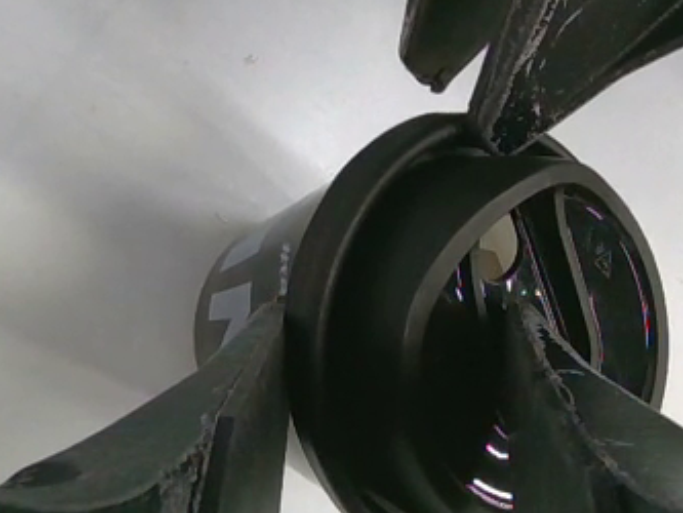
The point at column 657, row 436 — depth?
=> I'd say 3.3 inches.
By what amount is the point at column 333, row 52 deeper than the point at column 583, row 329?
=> Roughly 4.0 inches farther from the camera.
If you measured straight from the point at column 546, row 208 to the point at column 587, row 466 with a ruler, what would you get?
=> About 3.2 inches, straight-line.
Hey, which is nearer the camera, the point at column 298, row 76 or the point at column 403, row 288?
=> The point at column 403, row 288 is closer to the camera.
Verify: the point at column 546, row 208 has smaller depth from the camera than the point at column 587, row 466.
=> nope
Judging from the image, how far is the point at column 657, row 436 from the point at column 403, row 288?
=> ~2.4 inches
